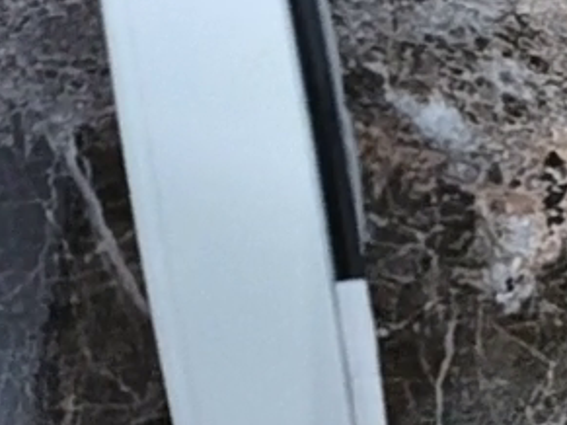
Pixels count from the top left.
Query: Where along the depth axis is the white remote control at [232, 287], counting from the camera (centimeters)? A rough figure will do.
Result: 7
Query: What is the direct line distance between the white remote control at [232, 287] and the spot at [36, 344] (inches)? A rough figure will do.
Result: 2
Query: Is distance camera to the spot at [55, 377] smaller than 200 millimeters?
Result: yes
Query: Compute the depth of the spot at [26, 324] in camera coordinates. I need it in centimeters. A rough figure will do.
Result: 10
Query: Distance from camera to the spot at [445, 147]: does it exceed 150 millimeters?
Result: no
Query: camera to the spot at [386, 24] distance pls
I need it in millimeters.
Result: 102
